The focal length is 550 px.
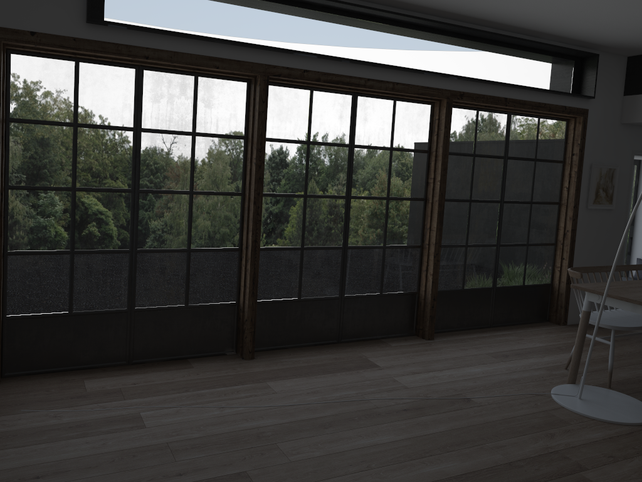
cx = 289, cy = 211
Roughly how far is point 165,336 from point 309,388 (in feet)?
3.78

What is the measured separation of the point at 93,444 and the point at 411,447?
5.62ft

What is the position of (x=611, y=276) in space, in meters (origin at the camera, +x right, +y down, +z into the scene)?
(2.17, 0.44, 3.73)

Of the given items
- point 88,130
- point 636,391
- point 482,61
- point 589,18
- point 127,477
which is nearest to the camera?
point 127,477

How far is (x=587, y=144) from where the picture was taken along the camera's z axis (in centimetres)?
570

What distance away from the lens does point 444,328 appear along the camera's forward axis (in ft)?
17.4

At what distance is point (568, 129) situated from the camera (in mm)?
5752

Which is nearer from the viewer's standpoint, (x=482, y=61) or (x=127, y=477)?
(x=127, y=477)

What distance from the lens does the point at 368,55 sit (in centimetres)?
463

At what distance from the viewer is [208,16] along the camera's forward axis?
4.02 meters

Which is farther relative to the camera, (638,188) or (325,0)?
(638,188)

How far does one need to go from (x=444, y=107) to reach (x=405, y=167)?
2.04ft

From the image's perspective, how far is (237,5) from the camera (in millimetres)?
4105

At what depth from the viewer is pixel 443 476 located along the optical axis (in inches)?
110

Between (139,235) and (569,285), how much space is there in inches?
175

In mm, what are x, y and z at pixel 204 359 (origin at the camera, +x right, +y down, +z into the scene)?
(-643, 1133, 4246)

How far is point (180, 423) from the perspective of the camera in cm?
319

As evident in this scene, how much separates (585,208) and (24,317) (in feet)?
17.5

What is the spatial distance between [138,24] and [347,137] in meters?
1.86

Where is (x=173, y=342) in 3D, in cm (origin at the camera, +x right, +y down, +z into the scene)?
(-86, 99, 417)

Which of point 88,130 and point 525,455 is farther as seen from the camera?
point 88,130

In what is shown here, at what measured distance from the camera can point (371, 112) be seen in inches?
186

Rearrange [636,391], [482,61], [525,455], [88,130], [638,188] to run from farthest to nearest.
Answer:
[638,188], [482,61], [636,391], [88,130], [525,455]
